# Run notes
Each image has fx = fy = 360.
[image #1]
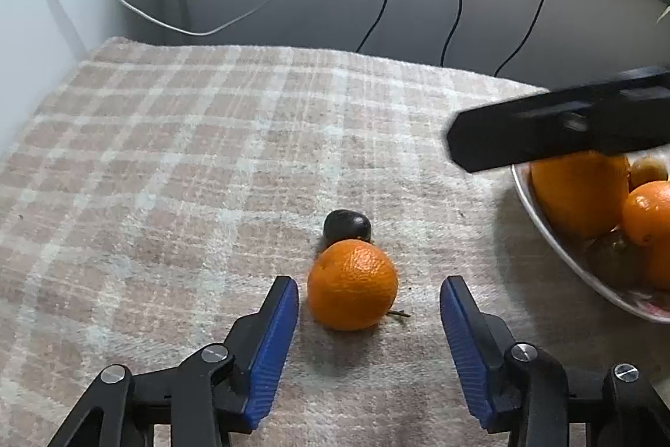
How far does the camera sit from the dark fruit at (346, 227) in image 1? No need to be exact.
The depth at the dark fruit at (346, 227) in image 1 is 162 mm.
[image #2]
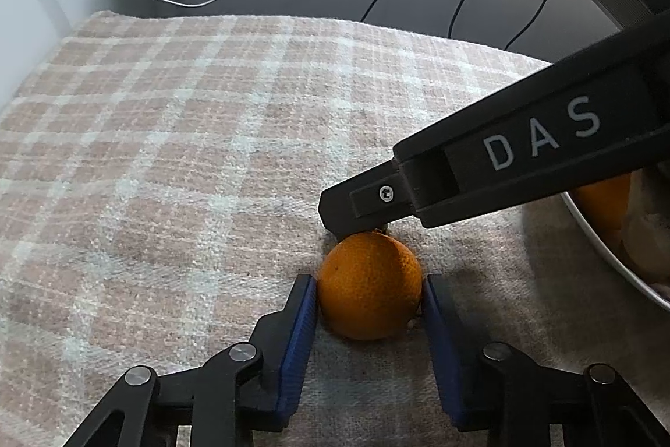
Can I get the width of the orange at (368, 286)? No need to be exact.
The span of the orange at (368, 286) from edge to edge is 35 mm.
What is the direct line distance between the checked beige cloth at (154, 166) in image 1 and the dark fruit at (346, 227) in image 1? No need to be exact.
The straight-line distance between the checked beige cloth at (154, 166) in image 1 and the dark fruit at (346, 227) in image 1 is 122 mm.
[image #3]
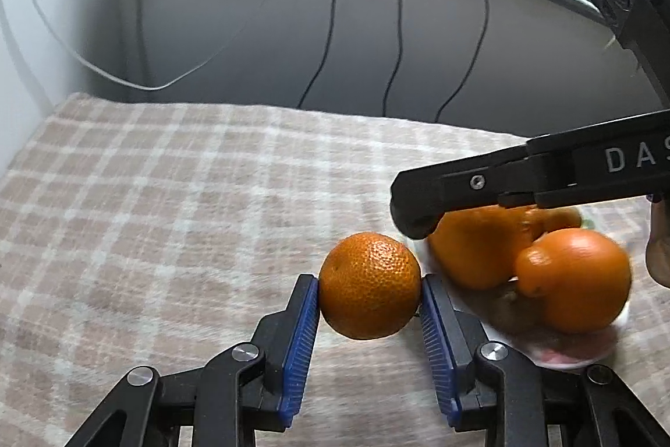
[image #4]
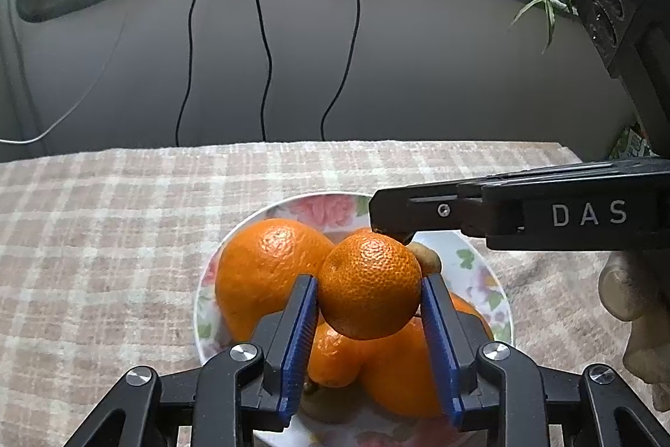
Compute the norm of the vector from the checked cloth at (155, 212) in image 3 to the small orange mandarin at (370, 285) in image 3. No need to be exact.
From the checked cloth at (155, 212) in image 3 to the small orange mandarin at (370, 285) in image 3 it is 188 mm.
